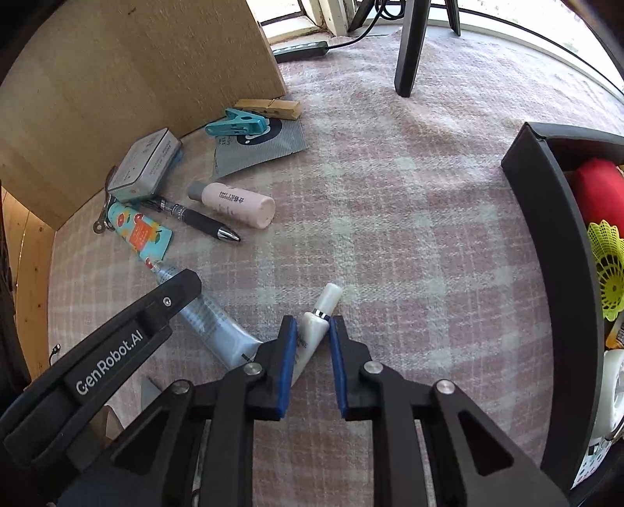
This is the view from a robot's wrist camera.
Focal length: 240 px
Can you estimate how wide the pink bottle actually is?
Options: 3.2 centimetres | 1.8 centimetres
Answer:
1.8 centimetres
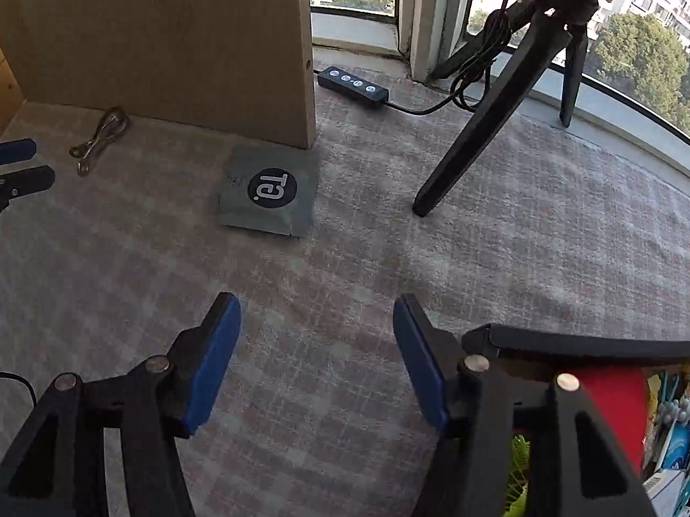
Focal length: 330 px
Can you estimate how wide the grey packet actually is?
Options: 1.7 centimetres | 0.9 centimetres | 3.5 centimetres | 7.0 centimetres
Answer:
7.0 centimetres
